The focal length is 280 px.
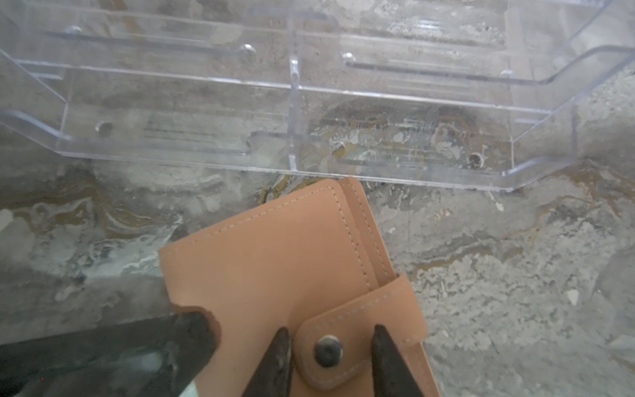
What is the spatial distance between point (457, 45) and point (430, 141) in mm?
49

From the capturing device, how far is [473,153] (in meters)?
0.126

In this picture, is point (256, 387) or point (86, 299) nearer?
point (256, 387)

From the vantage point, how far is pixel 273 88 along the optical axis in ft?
0.424

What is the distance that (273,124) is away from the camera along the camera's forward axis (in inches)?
5.02

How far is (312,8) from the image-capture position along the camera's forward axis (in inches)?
5.26

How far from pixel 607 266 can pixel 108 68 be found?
239 mm

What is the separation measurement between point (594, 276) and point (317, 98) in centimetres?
14.6

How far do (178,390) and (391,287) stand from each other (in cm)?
7.3

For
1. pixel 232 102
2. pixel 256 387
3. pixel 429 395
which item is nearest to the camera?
pixel 256 387

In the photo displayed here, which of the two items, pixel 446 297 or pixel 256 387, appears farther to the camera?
pixel 446 297

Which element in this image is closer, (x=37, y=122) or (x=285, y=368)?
(x=285, y=368)

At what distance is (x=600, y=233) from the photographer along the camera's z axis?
0.402 feet

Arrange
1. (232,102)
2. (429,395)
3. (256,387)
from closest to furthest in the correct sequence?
(256,387)
(429,395)
(232,102)

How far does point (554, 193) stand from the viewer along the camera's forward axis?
0.124m

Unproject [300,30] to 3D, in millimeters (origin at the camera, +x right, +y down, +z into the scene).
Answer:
(-8, -75, 132)

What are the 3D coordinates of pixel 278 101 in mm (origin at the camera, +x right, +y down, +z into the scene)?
(-18, -42, 129)

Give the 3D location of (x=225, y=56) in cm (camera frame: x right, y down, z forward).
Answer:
(-4.2, -6.2, 13.1)

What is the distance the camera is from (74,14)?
13.3 cm

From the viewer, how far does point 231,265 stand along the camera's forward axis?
0.344ft

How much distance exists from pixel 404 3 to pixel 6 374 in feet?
0.636

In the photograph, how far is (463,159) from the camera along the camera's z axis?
0.126 meters

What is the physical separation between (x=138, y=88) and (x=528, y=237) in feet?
0.611
